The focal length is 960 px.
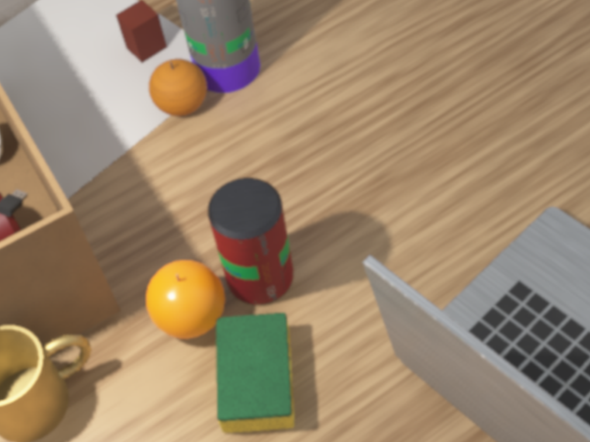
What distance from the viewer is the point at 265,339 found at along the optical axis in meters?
0.862

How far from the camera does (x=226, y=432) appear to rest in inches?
33.35

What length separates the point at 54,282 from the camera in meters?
0.842

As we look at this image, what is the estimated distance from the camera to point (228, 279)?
899 mm

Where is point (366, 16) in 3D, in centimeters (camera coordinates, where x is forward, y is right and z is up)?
(112.6, 8.4, 24.0)

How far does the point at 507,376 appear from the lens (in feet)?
2.086

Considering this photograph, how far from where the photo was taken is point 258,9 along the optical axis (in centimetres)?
115.0

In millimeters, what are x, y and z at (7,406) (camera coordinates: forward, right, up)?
(798, -239, -154)

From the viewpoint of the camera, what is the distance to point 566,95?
1032mm

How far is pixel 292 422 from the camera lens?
0.837 meters

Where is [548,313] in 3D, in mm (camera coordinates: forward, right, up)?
(875, 227, -83)

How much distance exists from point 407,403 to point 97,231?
1.186 feet

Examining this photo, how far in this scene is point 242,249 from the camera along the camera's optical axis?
0.836 metres
